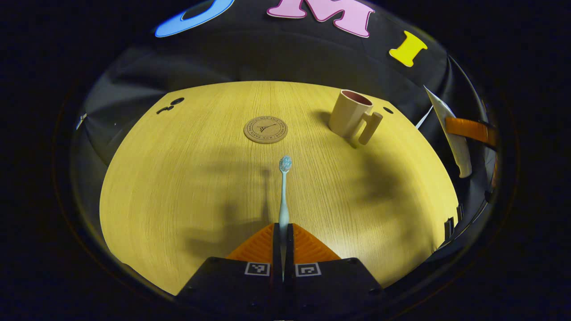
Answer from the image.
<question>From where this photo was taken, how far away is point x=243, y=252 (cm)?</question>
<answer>About 8.3 cm.</answer>
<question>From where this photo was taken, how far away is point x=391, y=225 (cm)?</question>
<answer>About 17.0 cm.</answer>
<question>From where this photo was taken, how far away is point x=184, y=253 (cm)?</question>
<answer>About 11.9 cm.</answer>
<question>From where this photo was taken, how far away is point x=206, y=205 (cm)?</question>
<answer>About 17.0 cm.</answer>
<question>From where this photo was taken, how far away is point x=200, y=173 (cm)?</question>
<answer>About 19.9 cm.</answer>
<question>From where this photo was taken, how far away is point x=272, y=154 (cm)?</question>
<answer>About 23.8 cm.</answer>
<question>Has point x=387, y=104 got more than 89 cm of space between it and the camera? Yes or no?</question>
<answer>No</answer>
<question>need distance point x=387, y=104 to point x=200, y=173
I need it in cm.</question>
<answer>Around 78.2 cm.</answer>
